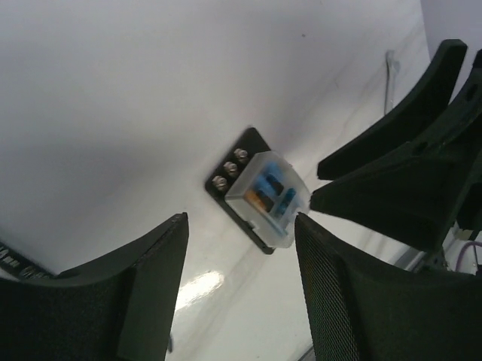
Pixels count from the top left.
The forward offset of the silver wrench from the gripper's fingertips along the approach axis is 12.8 inches.
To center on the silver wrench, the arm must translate right.
